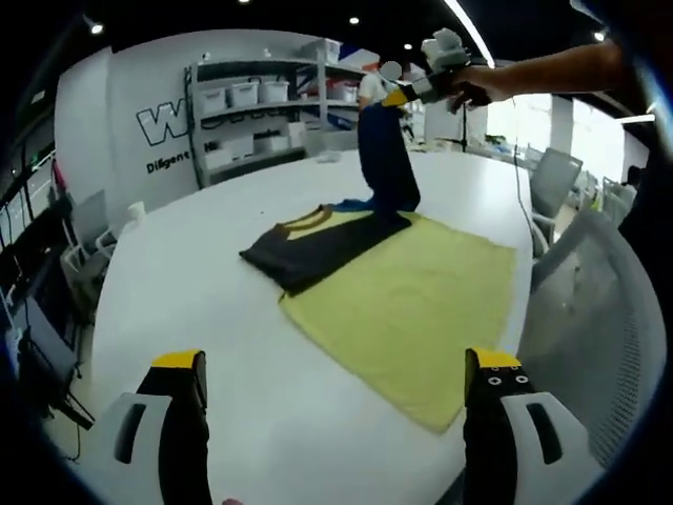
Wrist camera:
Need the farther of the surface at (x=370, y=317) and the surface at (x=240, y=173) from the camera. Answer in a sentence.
Given the surface at (x=370, y=317) and the surface at (x=240, y=173), the farther one from the lens is the surface at (x=240, y=173).

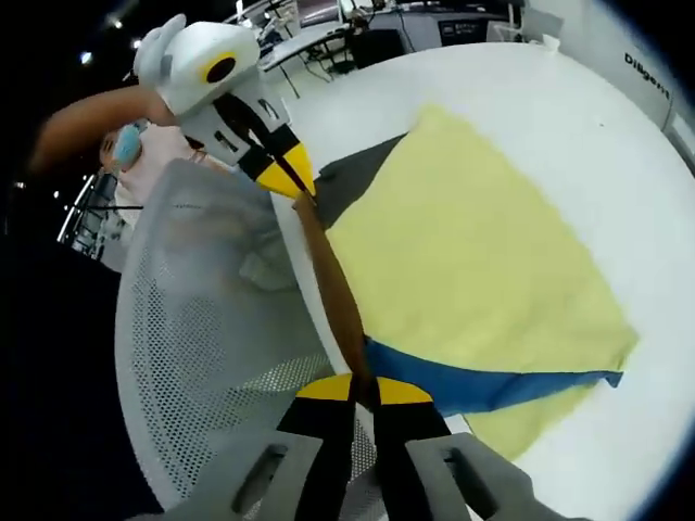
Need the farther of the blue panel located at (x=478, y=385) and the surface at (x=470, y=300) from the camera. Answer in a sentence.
Given the blue panel located at (x=478, y=385) and the surface at (x=470, y=300), the farther one from the lens is the surface at (x=470, y=300).

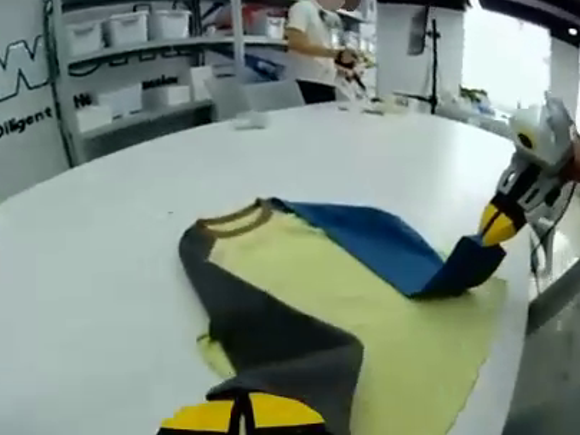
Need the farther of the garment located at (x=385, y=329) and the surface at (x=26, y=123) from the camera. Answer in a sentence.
Given the garment located at (x=385, y=329) and the surface at (x=26, y=123), the farther one from the lens is the surface at (x=26, y=123).

